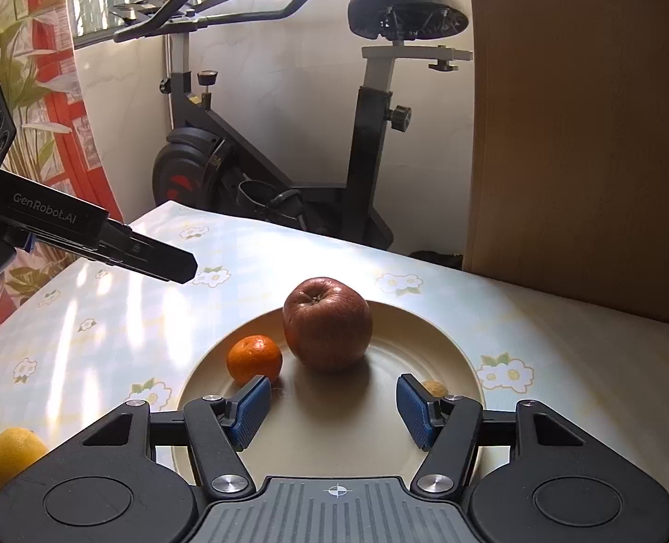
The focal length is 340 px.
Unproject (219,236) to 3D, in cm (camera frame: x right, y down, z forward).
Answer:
(-15.7, -5.0, 45.9)

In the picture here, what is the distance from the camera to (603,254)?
268 mm

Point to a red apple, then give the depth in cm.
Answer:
[327,329], 21.6 cm

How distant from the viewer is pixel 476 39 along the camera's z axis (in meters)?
0.233

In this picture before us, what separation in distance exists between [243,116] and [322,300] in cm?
113.3

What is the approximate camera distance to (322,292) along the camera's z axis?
23.5cm

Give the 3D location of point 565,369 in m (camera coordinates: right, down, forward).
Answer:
(0.182, 0.073, 0.222)

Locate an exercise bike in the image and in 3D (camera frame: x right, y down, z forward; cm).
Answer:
(258, 160), at (-19.4, -28.7, 85.0)

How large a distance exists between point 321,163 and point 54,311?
0.908 metres

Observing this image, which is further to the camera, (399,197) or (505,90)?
(399,197)

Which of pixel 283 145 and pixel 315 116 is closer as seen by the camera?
pixel 315 116

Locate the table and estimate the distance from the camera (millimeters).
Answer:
[116,310], 347 millimeters

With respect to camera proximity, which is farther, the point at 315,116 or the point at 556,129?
the point at 315,116

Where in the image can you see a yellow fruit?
[14, 454]

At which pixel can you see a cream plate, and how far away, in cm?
(425, 342), 23.8 cm

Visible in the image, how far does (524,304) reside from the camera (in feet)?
0.952

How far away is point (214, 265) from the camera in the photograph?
0.396 metres

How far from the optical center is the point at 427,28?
496 millimetres

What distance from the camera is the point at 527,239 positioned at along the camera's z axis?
1.015 feet

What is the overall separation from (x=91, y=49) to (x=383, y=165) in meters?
1.123

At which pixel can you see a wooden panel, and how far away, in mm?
(593,137), 223 mm

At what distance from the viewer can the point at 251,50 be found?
0.975 meters

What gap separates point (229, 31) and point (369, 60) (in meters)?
0.711
